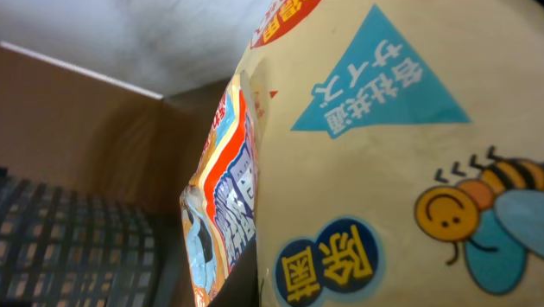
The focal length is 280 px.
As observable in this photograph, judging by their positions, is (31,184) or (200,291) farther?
(31,184)

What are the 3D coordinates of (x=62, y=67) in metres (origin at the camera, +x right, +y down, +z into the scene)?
(-0.507, -0.207, 0.667)

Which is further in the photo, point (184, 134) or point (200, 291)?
point (184, 134)

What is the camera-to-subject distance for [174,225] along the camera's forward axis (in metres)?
0.482

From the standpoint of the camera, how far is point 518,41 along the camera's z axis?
54 mm

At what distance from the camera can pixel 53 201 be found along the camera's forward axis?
37.6cm

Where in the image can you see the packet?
(385, 170)

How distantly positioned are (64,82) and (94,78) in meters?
0.066

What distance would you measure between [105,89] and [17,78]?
172mm

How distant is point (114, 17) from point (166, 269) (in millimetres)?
362

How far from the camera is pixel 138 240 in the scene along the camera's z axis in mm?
401

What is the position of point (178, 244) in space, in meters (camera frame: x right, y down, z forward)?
(-0.151, 0.147, 0.451)

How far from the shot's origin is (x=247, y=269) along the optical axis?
7.0 cm

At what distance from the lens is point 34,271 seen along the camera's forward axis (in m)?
0.318

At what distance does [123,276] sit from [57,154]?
17.19 inches

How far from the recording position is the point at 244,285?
6.4 centimetres

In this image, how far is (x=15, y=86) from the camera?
0.617 meters

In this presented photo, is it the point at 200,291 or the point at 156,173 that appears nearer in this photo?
the point at 200,291
